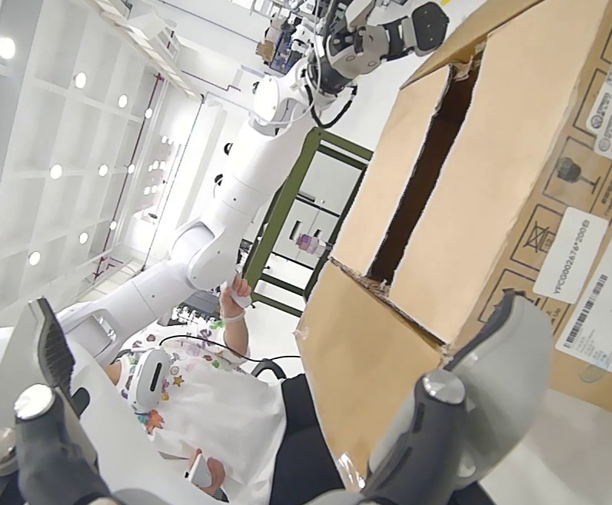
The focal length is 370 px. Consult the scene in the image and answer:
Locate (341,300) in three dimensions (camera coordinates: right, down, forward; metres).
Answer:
(0.034, 0.052, 0.398)

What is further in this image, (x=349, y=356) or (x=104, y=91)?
(x=104, y=91)

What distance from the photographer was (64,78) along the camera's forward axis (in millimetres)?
5041

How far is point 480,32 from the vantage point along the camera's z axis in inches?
12.81

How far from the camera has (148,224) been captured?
23.467 feet

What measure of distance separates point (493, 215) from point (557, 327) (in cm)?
7.5

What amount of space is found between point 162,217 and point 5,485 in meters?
7.72

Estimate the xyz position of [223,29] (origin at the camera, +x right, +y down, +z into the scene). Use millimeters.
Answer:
(-1334, -3536, 5855)

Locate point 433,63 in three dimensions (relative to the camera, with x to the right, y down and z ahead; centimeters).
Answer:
(13.0, -19.6, 41.0)

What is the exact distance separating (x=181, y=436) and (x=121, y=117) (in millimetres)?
7192

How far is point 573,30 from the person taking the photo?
8.60 inches

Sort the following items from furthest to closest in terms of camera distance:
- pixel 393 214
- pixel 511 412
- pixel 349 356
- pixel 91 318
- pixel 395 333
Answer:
pixel 91 318
pixel 393 214
pixel 349 356
pixel 395 333
pixel 511 412

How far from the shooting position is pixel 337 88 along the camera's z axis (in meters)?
0.54

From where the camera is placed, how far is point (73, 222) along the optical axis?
623.4 cm

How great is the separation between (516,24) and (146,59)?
8.17 meters

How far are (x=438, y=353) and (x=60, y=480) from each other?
212 mm

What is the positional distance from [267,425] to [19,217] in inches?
232.56

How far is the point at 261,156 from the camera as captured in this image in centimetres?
59.6

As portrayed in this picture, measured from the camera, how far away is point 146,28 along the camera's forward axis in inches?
218.89

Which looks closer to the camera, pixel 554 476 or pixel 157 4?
pixel 554 476

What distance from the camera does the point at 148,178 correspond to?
7212mm

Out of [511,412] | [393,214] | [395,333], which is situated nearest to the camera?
[511,412]
